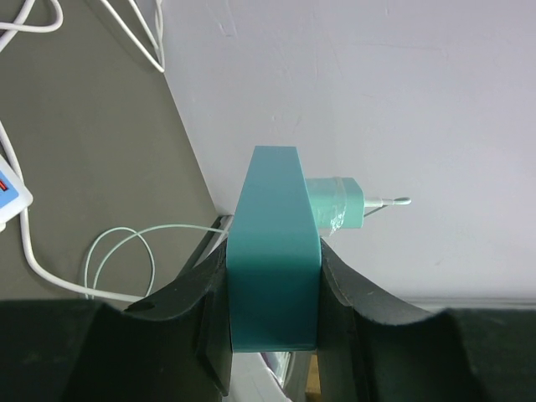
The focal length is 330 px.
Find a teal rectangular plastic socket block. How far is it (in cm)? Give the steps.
Position in the image: (274, 240)
Edges: (227, 249), (320, 249)
Size in the image = 320 - 227 = 93 px
Actual size ≈ 3.0 cm
Depth = focal length * actual size / size in the image = 330 * 3.0 / 93 = 10.6 cm
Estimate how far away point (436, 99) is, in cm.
56.2
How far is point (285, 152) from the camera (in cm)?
21.6
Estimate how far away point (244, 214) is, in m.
0.125
